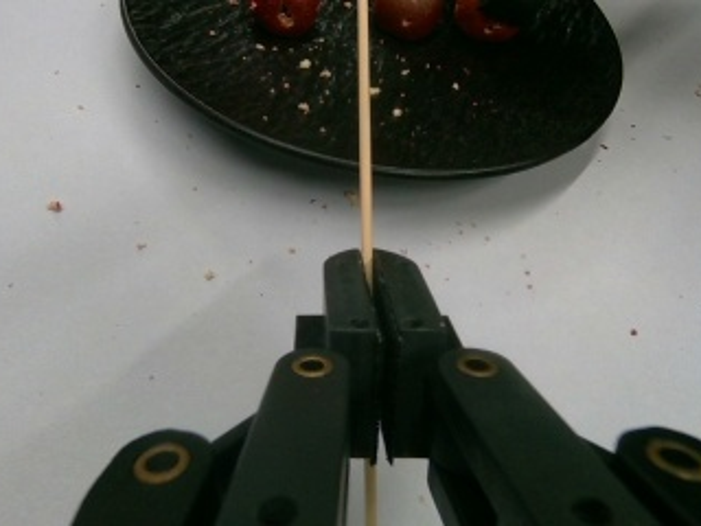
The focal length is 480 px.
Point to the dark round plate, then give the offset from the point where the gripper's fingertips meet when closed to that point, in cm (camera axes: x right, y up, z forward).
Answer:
(511, 121), offset (5.8, 6.0, 6.7)

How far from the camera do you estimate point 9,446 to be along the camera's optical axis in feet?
0.355

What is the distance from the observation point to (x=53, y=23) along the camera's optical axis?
0.636ft

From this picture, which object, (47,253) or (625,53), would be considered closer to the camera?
(47,253)

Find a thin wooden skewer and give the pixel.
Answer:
[362, 132]

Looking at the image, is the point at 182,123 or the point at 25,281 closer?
the point at 25,281

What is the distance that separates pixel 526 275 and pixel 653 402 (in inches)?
2.00

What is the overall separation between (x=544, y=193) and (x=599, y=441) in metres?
0.091

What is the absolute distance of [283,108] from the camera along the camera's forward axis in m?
0.165

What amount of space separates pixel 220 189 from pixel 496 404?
12.4 cm

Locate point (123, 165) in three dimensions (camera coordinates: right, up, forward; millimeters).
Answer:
(-79, 34, 159)

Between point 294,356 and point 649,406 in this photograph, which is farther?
point 649,406

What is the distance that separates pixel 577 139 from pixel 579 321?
64 mm

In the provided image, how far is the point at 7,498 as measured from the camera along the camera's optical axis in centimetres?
10.2

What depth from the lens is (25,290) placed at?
129 millimetres

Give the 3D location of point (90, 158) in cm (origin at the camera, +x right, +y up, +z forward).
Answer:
(-9.0, 3.6, 15.8)

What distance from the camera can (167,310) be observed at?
13.4 cm

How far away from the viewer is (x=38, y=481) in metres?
0.105

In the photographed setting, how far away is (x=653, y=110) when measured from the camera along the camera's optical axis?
227 mm
